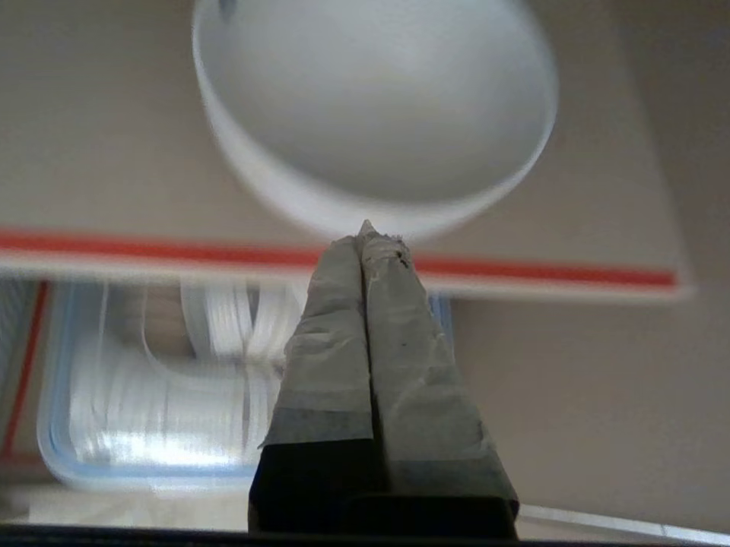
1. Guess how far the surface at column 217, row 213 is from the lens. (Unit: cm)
18.8
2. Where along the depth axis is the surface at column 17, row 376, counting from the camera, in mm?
508
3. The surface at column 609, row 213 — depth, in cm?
24.3
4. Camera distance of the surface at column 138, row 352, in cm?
35.9
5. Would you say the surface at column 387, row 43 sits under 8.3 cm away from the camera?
no
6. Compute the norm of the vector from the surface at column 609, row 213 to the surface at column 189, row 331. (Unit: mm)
302
